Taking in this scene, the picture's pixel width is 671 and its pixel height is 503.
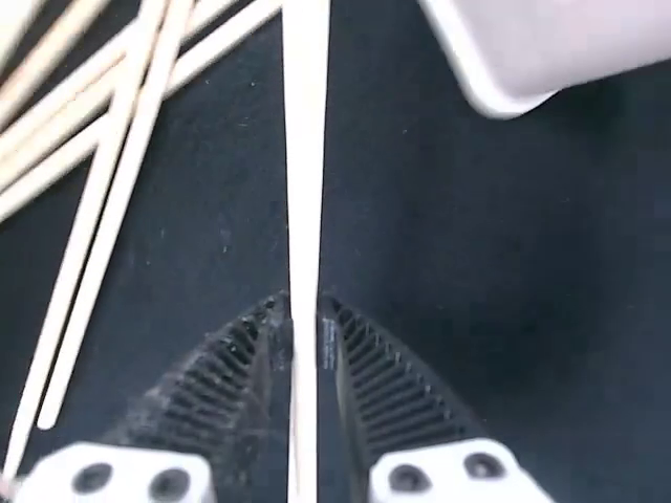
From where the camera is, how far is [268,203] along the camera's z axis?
17.4cm

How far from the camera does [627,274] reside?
19.7cm

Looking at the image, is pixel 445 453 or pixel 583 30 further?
pixel 583 30

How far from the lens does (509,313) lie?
19.2 centimetres

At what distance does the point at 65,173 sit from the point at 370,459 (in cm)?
14.2

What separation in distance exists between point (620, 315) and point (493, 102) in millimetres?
106

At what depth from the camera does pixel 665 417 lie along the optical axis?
0.694 feet

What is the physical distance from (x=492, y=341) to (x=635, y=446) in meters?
0.09

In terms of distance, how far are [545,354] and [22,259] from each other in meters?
0.20

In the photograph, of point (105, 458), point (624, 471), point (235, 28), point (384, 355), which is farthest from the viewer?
point (624, 471)

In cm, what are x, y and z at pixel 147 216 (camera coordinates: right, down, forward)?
(-6.5, -1.1, 17.0)

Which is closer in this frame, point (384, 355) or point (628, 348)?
point (384, 355)

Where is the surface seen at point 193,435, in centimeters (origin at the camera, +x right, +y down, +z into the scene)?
(-2.4, 3.4, 8.5)

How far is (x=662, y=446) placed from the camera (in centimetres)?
21.4

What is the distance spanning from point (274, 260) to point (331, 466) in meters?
0.09

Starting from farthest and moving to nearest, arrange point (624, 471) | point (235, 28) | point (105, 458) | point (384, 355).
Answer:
point (624, 471), point (235, 28), point (384, 355), point (105, 458)

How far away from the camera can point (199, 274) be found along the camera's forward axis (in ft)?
0.57

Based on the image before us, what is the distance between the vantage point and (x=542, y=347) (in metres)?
0.20

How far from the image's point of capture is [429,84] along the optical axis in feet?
0.56

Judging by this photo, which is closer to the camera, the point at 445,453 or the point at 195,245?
the point at 445,453

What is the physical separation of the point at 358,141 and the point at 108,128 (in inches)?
3.40

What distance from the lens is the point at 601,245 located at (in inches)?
7.60

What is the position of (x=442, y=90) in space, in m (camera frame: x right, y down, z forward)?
(0.041, -0.057, 0.173)
